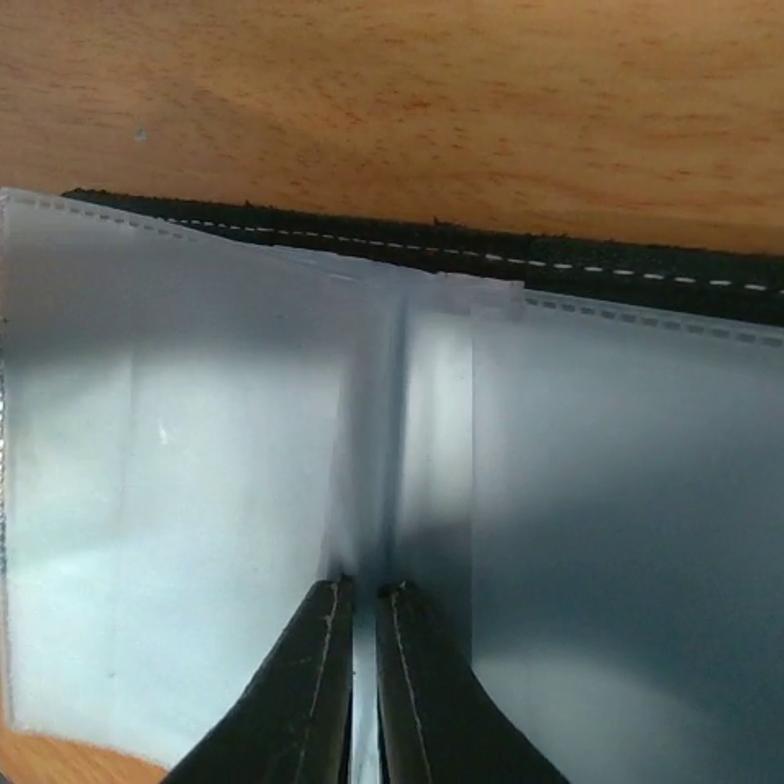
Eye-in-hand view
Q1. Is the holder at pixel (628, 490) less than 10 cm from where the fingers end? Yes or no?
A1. Yes.

